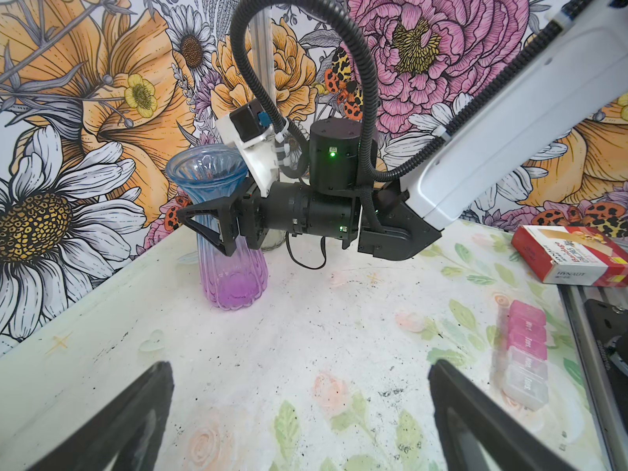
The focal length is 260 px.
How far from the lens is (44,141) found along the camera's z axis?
347mm

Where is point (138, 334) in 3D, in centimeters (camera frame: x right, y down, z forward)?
(-26.1, 13.8, 38.4)

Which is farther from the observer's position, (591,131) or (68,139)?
(591,131)

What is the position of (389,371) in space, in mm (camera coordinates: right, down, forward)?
(99, 167, 360)

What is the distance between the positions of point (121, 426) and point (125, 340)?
39.6 centimetres

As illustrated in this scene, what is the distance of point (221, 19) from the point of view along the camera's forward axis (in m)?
0.548

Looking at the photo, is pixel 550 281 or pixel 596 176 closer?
pixel 550 281

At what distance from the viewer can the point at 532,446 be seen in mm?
64

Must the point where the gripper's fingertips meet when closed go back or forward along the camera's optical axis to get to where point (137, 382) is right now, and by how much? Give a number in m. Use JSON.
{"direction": "back", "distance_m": 0.018}

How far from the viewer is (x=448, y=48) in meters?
0.522

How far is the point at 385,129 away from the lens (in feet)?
2.152

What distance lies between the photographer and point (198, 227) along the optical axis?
30.8 centimetres

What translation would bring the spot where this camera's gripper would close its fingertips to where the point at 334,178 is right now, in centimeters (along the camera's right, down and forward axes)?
(2.5, -10.2, 17.2)

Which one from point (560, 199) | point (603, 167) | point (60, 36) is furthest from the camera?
point (560, 199)

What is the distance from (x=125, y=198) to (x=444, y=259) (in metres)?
0.608

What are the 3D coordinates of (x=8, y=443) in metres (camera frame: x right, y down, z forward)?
(-0.342, 0.218, 0.286)

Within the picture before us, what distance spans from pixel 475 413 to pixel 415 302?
38.9 centimetres

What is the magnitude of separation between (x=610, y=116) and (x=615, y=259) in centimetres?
23.5

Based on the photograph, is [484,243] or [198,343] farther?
[484,243]

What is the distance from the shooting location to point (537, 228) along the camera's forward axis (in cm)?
52.5

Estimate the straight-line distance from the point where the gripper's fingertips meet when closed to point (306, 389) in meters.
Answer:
0.278

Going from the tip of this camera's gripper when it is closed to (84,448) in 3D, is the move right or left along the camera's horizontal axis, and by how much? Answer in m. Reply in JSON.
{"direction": "left", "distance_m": 0.046}

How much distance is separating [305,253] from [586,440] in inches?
16.55

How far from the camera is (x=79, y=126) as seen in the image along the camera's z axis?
378 millimetres

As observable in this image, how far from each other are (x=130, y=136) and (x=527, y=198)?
81.7 centimetres

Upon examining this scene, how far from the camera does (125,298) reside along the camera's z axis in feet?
1.417

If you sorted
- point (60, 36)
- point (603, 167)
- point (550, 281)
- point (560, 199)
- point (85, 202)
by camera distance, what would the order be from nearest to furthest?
1. point (60, 36)
2. point (85, 202)
3. point (550, 281)
4. point (603, 167)
5. point (560, 199)
